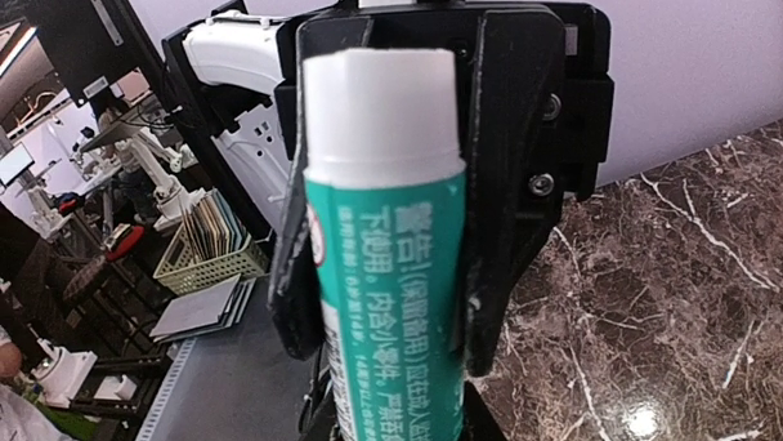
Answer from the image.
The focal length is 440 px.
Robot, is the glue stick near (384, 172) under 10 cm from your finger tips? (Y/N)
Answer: Y
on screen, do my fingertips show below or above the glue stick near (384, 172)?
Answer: below
